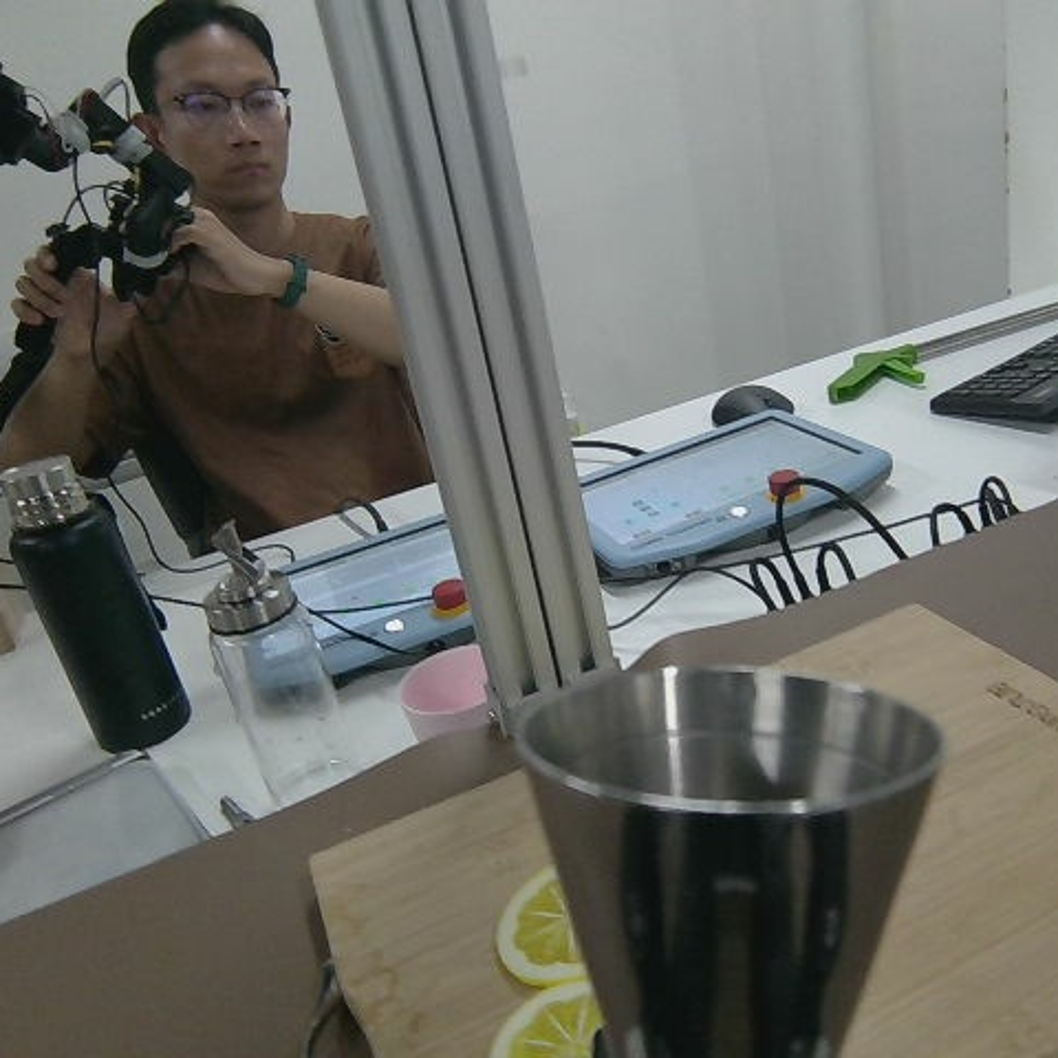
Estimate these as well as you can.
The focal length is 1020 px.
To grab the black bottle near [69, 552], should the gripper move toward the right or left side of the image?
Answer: Left
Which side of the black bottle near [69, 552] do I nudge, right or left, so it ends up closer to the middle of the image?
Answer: Left
